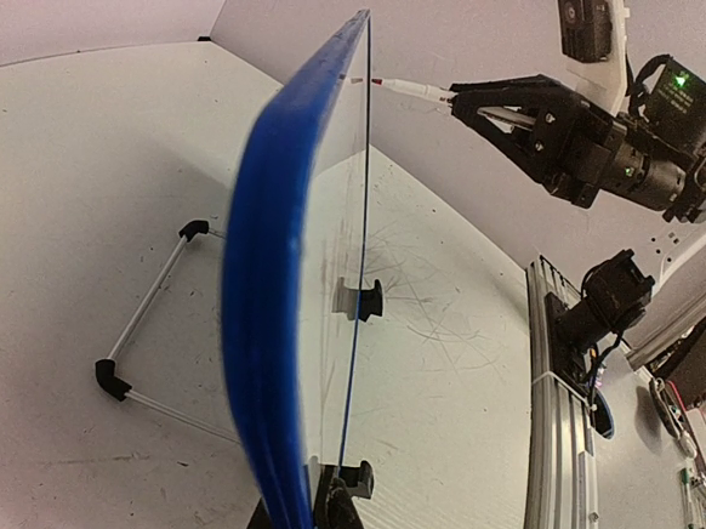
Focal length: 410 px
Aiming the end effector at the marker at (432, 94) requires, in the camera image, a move up.
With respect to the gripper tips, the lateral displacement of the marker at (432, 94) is 79 mm right.
